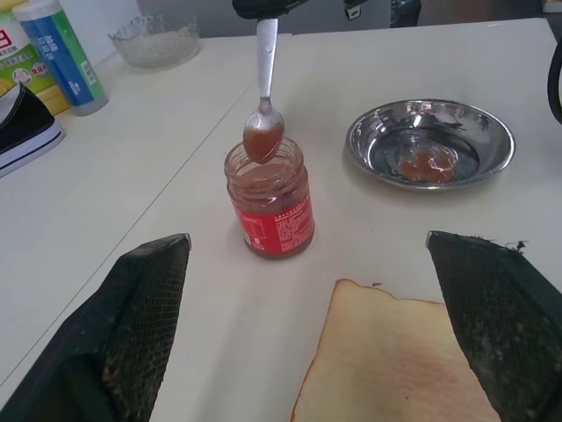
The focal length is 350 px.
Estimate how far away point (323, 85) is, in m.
0.47
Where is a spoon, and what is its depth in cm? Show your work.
Position in the image: (264, 131)
Edges: (263, 19), (263, 163)
Apparent size = 163 − 19 = 144 px
Physical size ≈ 9.7 cm
Distance from the camera = focal length × physical size ÷ apparent size = 350 × 9.7 ÷ 144 = 23.6 cm
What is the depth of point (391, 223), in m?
0.27
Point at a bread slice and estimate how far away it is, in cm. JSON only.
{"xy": [389, 364], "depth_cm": 18.5}
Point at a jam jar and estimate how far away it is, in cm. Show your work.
Position in the image: (270, 195)
Edges: (232, 204), (309, 194)
Apparent size = √((309 − 232)² + (204 − 194)²) = 78 px
Physical size ≈ 5.4 cm
Distance from the camera = focal length × physical size ÷ apparent size = 350 × 5.4 ÷ 78 = 24.2 cm
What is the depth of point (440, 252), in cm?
9.6
